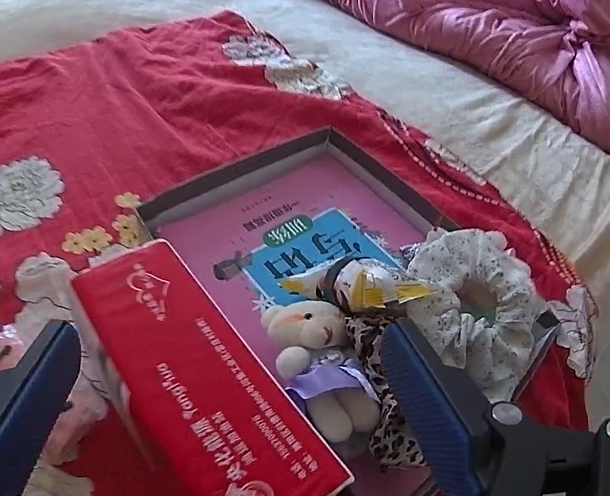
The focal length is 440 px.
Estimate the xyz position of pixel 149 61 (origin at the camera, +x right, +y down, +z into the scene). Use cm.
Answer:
(-20.5, -25.0, 52.2)

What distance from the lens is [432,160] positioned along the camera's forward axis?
467mm

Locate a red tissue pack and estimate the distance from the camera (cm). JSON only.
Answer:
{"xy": [217, 399], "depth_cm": 20.2}

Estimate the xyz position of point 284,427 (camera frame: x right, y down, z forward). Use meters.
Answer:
(-0.008, 0.088, 0.201)

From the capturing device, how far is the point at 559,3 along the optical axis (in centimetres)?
65.9

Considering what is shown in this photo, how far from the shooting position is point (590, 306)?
0.384 metres

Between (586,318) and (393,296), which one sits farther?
(586,318)

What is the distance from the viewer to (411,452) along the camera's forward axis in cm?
23.2

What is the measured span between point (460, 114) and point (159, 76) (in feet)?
1.359

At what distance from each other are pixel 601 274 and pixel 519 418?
458 millimetres

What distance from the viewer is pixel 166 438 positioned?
18.4 cm

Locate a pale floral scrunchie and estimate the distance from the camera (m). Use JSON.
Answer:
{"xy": [480, 306], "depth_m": 0.288}

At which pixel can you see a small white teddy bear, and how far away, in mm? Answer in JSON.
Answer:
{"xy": [320, 349], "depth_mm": 265}

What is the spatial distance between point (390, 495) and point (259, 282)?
0.626 feet

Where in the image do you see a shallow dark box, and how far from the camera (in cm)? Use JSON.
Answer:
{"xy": [238, 174], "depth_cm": 39.8}

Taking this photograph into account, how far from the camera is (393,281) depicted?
266mm

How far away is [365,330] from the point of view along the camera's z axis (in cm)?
25.9

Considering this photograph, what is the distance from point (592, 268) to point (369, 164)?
0.950 ft

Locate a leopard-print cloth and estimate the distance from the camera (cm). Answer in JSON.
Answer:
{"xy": [388, 427], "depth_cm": 23.4}

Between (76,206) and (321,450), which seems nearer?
(321,450)

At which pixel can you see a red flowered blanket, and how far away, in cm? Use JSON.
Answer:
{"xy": [25, 107], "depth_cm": 44.7}

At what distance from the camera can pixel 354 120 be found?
0.488 metres
